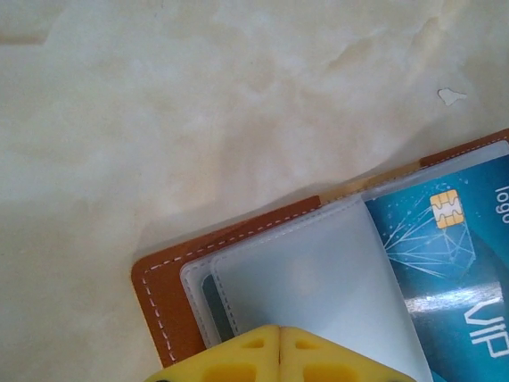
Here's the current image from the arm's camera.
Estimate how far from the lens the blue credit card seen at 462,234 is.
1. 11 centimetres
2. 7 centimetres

1

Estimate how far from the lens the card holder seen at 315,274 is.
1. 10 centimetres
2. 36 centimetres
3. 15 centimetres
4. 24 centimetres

1

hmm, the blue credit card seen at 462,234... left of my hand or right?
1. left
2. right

2

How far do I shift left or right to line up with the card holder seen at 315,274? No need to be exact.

right: 1 centimetre

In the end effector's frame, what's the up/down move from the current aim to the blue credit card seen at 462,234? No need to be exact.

up: 2 centimetres

